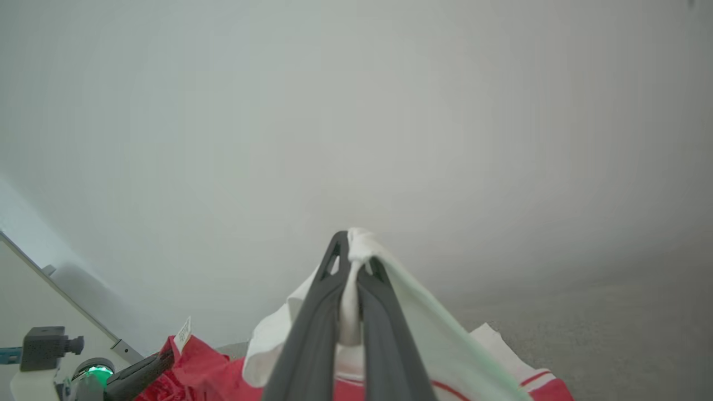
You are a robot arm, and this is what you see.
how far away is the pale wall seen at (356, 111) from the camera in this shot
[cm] 40.1 cm
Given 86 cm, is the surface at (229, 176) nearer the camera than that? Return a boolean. True
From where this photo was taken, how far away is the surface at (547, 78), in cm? 29.9 cm
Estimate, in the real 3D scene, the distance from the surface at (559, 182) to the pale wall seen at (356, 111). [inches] 11.5 in
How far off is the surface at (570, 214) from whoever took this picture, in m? 0.363 m
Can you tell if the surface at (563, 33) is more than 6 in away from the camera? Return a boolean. True
